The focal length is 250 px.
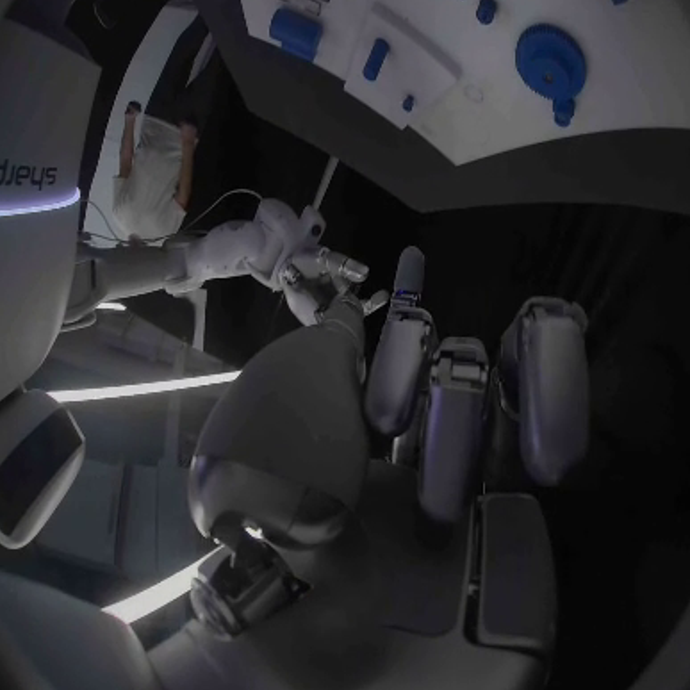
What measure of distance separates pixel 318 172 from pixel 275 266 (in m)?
0.82

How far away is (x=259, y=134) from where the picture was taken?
3.026ft

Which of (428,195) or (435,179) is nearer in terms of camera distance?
(435,179)

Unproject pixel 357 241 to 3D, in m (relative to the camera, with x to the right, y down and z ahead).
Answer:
(0.058, -0.391, 1.100)

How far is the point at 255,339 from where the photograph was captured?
4.231 feet

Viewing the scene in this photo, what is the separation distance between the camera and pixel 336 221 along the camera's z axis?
3.654 ft

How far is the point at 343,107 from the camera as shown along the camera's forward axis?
1.141 feet

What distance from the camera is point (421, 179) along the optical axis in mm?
444

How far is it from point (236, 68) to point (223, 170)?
79.5cm

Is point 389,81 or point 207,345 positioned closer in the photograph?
point 389,81

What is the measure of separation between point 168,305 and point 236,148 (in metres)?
0.72

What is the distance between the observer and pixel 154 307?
102.8cm

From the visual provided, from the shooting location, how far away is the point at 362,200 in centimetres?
101.9

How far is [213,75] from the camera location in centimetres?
78.6

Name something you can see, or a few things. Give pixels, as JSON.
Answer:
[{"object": "board", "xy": [628, 66]}]

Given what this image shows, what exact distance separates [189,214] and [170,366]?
1.93 metres

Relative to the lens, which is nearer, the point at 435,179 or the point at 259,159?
the point at 435,179

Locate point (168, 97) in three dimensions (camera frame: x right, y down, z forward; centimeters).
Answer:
(-90.3, -97.3, 75.7)
